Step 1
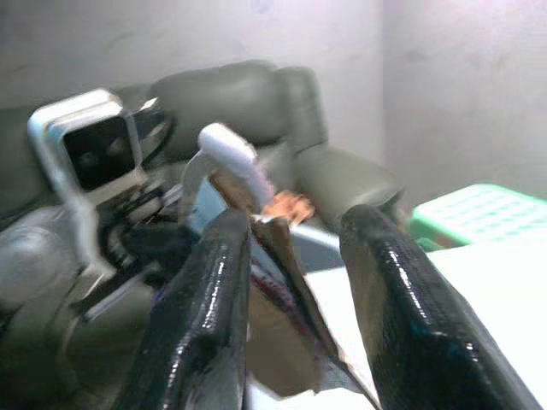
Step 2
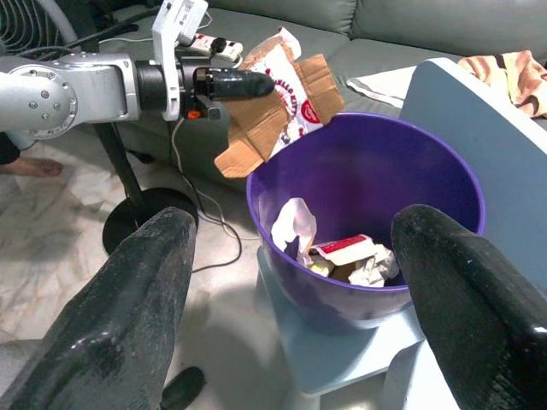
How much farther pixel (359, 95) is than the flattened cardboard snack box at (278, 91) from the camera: forty-two centimetres.
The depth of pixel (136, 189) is ninety-three centimetres.
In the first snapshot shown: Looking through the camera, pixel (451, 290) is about six centimetres away.
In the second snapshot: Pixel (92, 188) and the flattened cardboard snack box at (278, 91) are one hundred three centimetres apart.
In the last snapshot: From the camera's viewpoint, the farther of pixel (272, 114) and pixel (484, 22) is pixel (484, 22).
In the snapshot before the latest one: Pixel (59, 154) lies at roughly nineteen centimetres from the camera.
